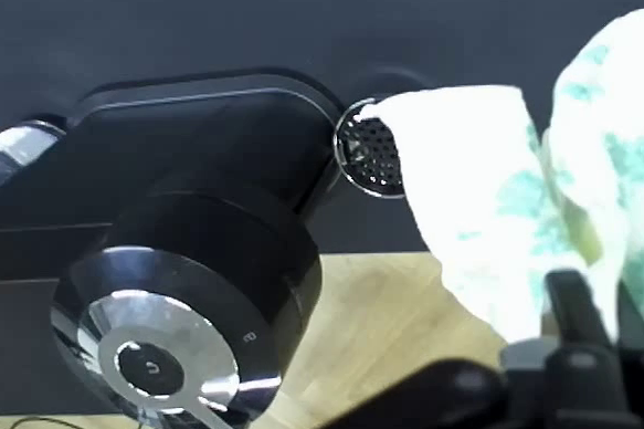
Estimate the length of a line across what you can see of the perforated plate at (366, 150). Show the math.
Physical span ≈ 8.2 cm
Opposite edges: (350, 107), (380, 197)
Span in the image = √((380 − 350)² + (197 − 107)²) = 95 px
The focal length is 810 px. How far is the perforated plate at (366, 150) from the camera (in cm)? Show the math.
Depth = focal length × physical span / span in the image = 810 × 8.2 / 95 = 69.9 cm
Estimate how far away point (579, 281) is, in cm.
16.2
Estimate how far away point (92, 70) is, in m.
0.72
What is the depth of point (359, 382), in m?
1.91
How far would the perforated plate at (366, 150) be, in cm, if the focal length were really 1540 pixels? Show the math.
Depth = focal length × physical span / span in the image = 1540 × 8.2 / 95 = 132.9 cm
